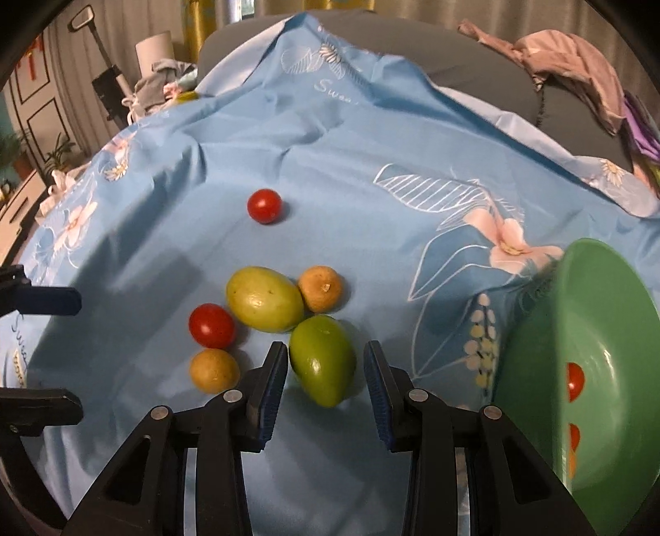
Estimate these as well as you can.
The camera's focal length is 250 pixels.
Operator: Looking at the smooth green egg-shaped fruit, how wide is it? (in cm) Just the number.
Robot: 2.9
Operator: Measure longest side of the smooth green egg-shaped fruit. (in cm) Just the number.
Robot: 4.1
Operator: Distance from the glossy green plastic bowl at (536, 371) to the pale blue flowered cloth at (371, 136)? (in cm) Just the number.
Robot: 29.1
